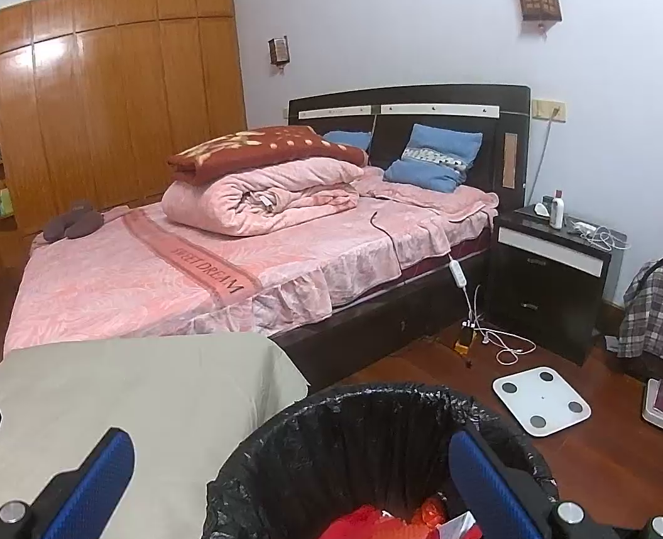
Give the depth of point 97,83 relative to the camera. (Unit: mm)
Roughly 2561 millimeters

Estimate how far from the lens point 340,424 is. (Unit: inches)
Roughly 17.0 inches

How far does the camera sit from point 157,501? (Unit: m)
Roughly 0.316 meters

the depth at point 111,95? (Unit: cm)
Roughly 268.2 centimeters

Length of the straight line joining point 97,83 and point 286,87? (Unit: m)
Roughly 1.624 meters

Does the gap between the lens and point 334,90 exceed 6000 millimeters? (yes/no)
No

